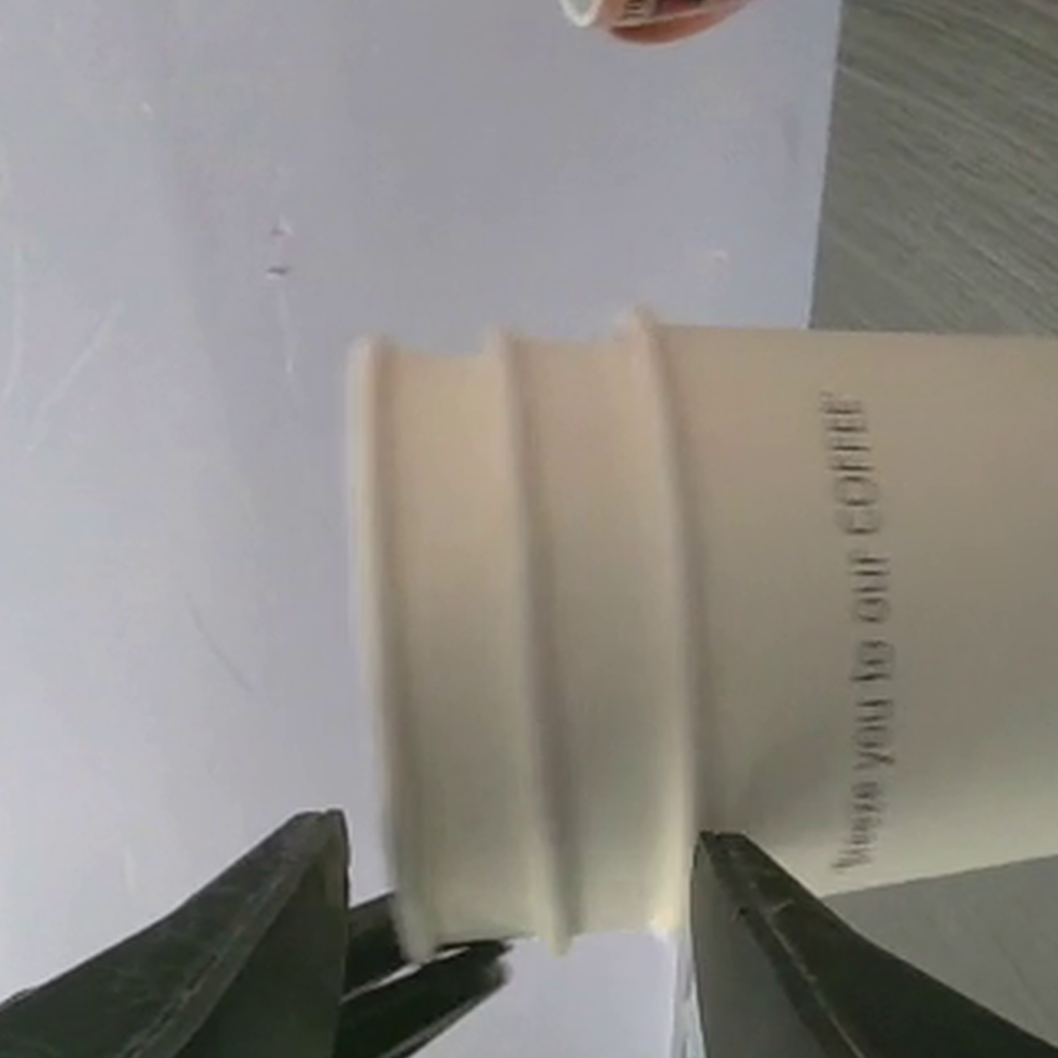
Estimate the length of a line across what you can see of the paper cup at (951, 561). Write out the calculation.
Physical span ~ 6.7 cm
Edges: (933, 341), (978, 865)
Span in the image = sqrt((978 - 933)**2 + (865 - 341)**2) = 526 px
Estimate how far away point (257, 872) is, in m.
0.120
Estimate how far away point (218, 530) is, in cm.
50.7
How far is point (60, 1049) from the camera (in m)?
0.078
